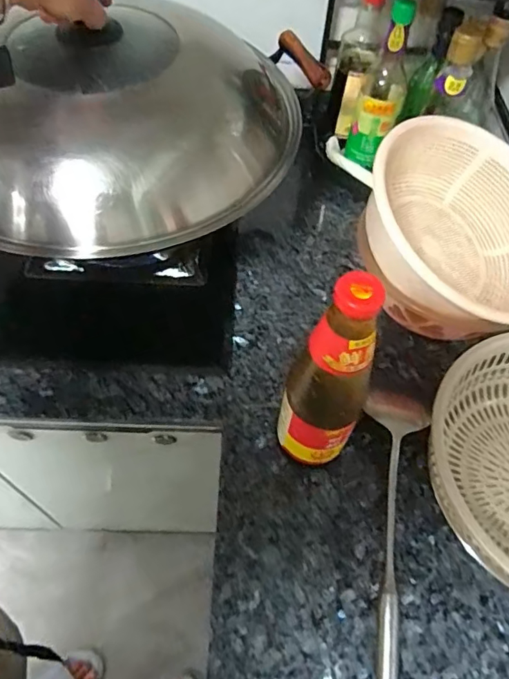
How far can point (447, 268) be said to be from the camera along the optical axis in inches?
25.88

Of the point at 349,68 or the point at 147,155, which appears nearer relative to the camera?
the point at 147,155

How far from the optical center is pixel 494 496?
557 millimetres

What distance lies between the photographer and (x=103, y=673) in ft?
3.86

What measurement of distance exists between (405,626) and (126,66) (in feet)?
2.01

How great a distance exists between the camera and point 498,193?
658mm

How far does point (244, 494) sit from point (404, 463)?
18.7 centimetres

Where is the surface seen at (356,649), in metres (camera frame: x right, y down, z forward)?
(0.096, 0.289, 0.482)

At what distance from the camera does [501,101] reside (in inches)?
31.00

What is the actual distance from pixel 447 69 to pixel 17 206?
0.56 meters

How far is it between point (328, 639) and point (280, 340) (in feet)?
1.10

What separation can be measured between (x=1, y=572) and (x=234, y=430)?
100.4cm

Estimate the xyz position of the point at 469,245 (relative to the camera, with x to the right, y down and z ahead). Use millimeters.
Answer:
(295, -131, 674)

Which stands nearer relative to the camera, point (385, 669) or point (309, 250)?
point (385, 669)

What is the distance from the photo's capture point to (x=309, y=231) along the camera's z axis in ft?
2.52

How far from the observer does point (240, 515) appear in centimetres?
53.8

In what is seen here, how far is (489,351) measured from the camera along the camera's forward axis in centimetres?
55.2

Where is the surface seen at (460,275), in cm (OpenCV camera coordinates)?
(27.5, -8.7, 65.8)

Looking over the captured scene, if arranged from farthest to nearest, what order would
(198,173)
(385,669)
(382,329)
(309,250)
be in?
(309,250) → (382,329) → (198,173) → (385,669)

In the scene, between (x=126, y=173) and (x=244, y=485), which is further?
(x=244, y=485)

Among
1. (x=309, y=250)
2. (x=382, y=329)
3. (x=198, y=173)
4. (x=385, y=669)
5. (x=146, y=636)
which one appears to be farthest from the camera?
(x=146, y=636)

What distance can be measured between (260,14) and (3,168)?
584 mm

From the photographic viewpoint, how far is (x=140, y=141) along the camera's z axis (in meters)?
0.50
